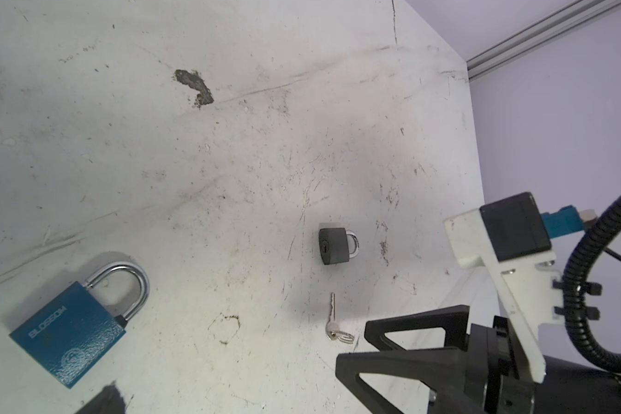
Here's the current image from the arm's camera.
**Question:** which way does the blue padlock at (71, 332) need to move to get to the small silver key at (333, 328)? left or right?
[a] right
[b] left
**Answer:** [a]

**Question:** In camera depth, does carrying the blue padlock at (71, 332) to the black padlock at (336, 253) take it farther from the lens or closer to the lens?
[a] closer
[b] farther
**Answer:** [b]

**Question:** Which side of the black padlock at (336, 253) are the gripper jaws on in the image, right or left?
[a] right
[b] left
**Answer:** [b]

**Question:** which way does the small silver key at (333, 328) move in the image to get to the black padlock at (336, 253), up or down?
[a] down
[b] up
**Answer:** [b]

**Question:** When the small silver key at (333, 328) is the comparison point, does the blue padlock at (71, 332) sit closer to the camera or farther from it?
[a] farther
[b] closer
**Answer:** [b]

